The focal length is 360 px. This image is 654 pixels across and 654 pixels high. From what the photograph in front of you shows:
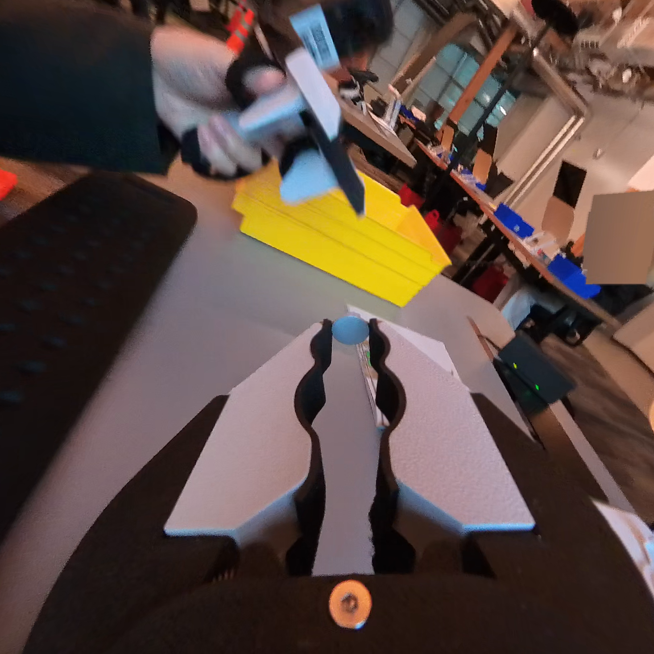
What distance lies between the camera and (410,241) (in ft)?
1.593

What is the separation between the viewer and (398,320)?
52.9 centimetres

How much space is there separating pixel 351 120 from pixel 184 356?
1.541 meters

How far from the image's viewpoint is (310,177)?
0.939 ft

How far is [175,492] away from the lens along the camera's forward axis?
0.231 ft

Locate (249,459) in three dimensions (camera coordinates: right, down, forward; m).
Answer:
(-0.016, 0.029, 0.076)

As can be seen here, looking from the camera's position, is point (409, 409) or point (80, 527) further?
point (80, 527)

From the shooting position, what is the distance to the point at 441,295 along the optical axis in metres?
0.717

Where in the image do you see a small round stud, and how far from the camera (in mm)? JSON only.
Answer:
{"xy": [349, 330], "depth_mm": 142}

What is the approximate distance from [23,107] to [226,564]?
1.136 feet

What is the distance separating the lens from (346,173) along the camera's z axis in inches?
10.15

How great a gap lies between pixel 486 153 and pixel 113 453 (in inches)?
152.30

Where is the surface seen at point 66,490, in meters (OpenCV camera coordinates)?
(-0.129, 0.082, 0.185)

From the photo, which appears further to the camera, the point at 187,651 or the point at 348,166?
the point at 348,166

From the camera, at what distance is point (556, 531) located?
57 mm

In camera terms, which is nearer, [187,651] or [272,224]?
[187,651]

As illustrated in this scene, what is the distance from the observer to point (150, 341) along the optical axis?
280mm

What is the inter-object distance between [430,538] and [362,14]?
358mm
